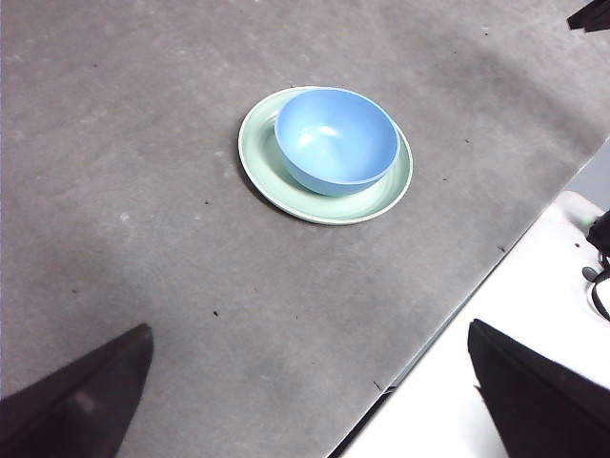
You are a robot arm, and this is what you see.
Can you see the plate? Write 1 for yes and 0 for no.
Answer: 1
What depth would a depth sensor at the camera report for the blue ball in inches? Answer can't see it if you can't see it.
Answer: can't see it
